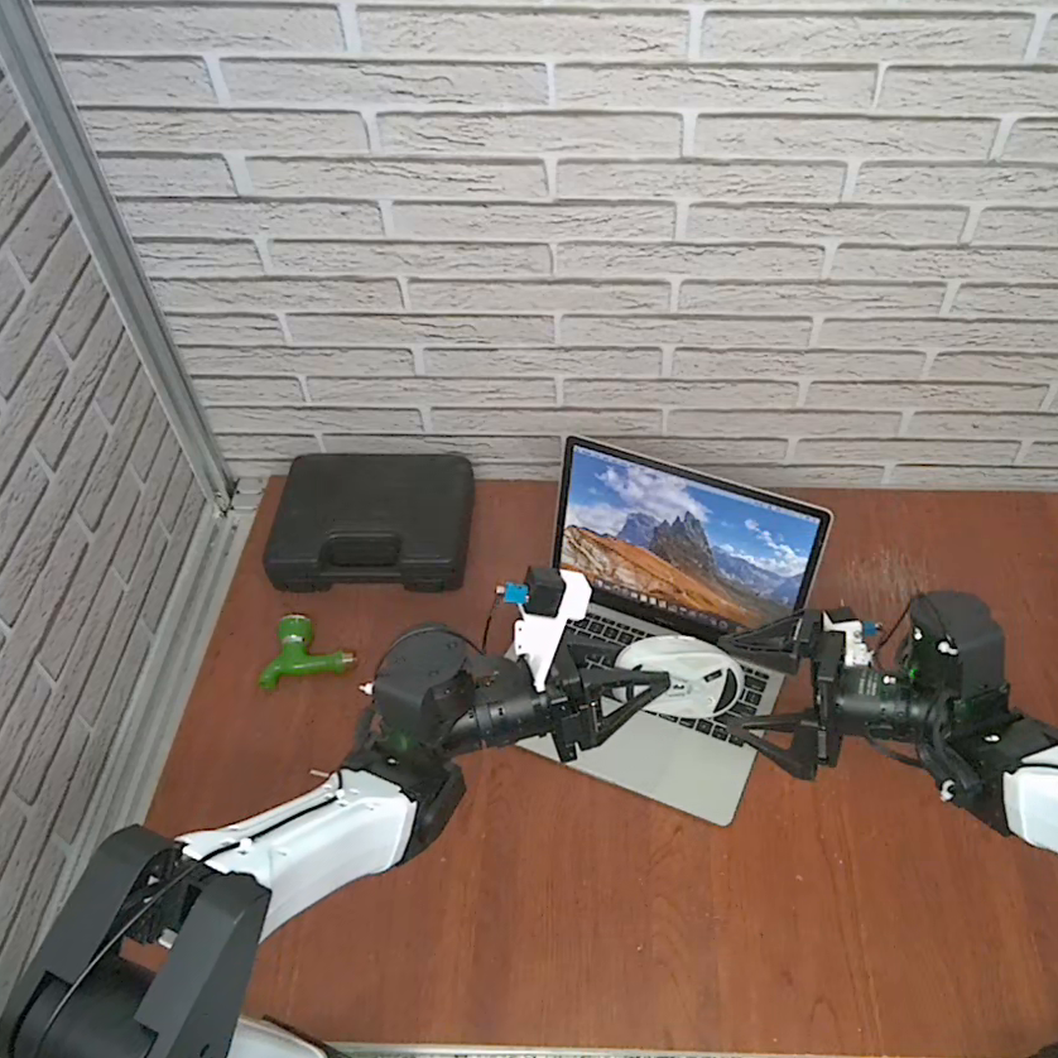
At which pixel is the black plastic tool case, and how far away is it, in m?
(340, 510), 1.131 m
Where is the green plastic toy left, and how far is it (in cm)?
(297, 655), 103.5 cm
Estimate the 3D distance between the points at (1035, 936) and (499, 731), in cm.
55.9
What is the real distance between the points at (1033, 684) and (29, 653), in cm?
104.9
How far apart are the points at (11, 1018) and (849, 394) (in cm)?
103.0
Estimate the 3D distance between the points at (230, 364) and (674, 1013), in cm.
88.9
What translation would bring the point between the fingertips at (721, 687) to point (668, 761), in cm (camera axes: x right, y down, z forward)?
-3.6, 9.8, 16.5
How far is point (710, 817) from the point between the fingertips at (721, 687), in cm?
19.7
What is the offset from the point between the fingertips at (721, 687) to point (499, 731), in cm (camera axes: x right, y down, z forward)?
-18.4, 2.4, -8.7
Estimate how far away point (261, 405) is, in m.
1.166
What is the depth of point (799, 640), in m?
0.725
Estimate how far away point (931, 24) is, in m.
0.824
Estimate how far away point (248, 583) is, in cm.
113.1
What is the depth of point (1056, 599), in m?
1.130
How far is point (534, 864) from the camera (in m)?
0.912
